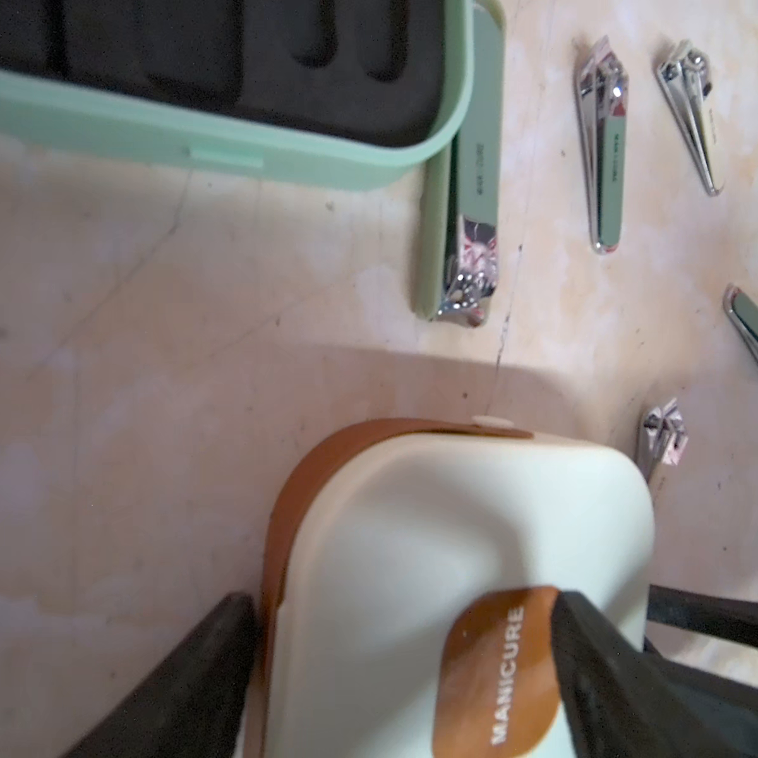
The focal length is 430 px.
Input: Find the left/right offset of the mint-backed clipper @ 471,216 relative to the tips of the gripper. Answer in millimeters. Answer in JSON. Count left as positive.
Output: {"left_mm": -18}
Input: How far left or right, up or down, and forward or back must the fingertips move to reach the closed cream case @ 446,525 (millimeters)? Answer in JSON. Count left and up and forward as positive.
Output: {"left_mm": -10, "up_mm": 21, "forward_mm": 4}
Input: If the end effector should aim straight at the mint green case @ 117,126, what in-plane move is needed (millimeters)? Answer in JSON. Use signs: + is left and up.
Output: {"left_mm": 47, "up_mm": 91}
